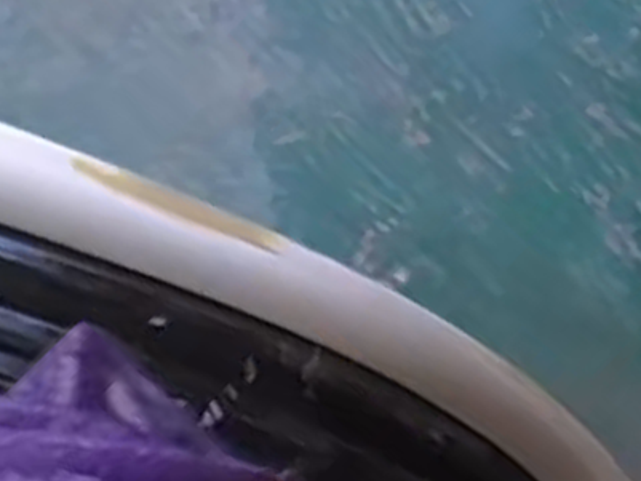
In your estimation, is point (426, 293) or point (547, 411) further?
point (426, 293)

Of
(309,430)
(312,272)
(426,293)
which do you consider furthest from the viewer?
(426,293)

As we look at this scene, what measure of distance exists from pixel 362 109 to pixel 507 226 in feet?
0.915

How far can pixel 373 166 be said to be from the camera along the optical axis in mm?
1688

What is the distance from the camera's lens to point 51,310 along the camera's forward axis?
574 millimetres

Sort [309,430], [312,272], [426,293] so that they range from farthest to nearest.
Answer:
1. [426,293]
2. [312,272]
3. [309,430]

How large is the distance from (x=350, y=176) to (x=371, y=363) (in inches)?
41.82

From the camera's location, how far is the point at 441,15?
5.895 feet

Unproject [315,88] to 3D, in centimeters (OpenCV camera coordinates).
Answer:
(-0.5, -21.3, 176.0)

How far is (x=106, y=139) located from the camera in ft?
5.840

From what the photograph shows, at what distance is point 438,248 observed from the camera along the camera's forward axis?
1611 millimetres

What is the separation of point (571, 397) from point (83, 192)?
95.1 centimetres

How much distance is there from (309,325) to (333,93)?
1.156 metres

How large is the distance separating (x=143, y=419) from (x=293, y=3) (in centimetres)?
150.9

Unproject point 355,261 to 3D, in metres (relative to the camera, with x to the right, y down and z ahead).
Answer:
(0.047, 0.027, 1.614)

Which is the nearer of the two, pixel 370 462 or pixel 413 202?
pixel 370 462

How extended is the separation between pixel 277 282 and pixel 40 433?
0.273 meters

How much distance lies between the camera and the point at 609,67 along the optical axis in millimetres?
1695

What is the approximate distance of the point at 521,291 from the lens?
1.544 metres

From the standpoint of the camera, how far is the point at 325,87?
176.2 centimetres

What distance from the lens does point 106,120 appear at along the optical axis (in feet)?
5.918

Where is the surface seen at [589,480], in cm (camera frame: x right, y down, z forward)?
(15.3, 13.7, 68.4)
